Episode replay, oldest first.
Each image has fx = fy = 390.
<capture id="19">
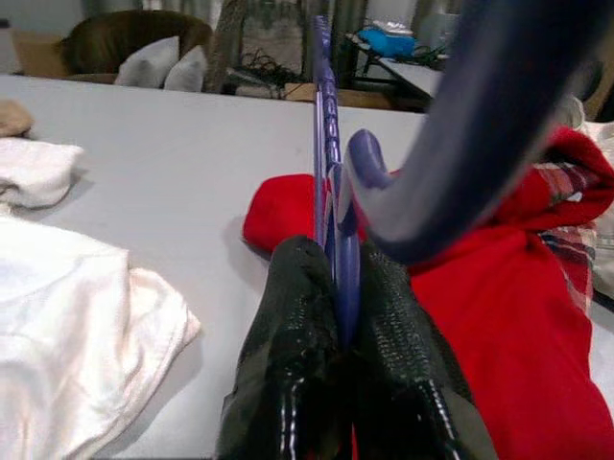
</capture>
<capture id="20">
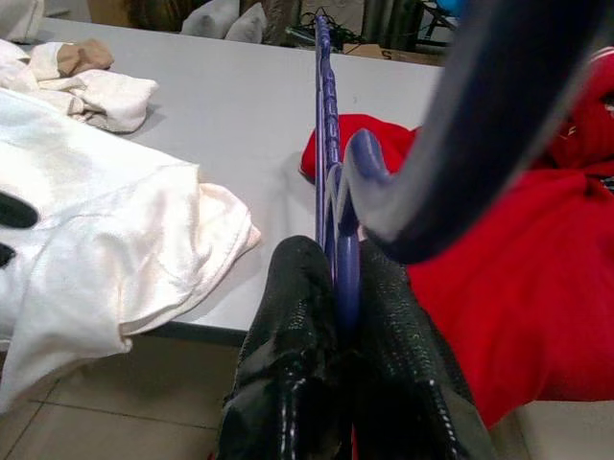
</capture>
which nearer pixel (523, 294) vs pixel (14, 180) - Pixel (523, 294).
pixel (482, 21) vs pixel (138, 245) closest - Pixel (482, 21).
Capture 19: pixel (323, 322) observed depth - 2.5 inches.
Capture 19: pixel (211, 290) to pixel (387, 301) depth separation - 8.4 inches.
